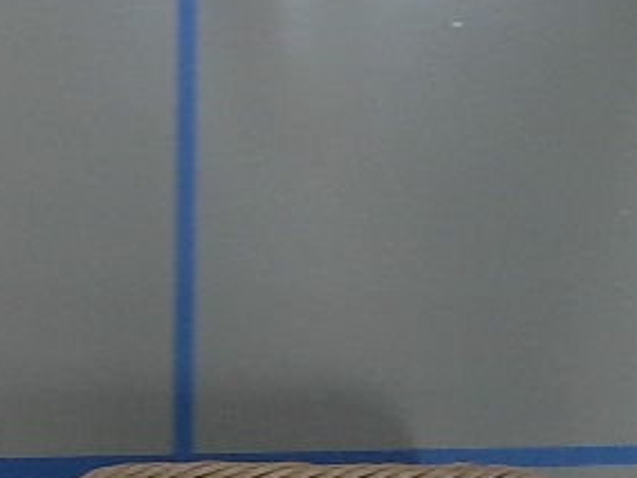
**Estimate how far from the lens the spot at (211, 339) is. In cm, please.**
Close to 49.1 cm.

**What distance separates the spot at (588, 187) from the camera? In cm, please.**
Around 62.1 cm.

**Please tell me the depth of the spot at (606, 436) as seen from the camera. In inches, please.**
Close to 23.4 in.

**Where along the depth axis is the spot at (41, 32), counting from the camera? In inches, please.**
Maybe 18.8 in.

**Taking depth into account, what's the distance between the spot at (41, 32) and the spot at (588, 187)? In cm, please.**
That's roughly 32.3 cm.

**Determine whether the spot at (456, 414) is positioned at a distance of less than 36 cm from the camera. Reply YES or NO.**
NO

